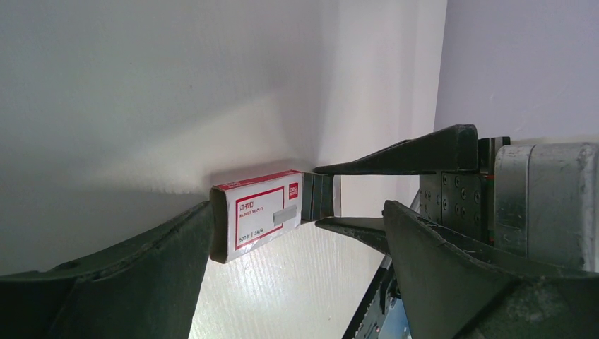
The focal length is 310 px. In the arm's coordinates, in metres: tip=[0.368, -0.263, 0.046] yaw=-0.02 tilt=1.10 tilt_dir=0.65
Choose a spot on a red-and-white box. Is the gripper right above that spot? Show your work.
Red-and-white box: pixel (256, 204)
Where the gripper would land: (252, 196)
Offset right in the picture ~ 0.003 m
Offset up in the picture ~ -0.006 m
Picture right, in the arm's axes = (cos(yaw), sin(yaw)) = (cos(-0.02), sin(-0.02)) = (1.000, -0.020)
Picture up, in the arm's axes = (-sin(yaw), cos(yaw)) = (0.020, 1.000)
Move = offset right * picture right + offset up * picture up = 0.003 * (1.000, -0.020) + (-0.006) * (0.020, 1.000) = (0.003, -0.006) m
New position = tip + move = (0.368, -0.263) + (0.003, -0.006) = (0.371, -0.269) m
Distance to move = sqrt(0.003**2 + (-0.006)**2) = 0.007 m
Lined up (within 0.02 m)? 0.007 < 0.02, so yes
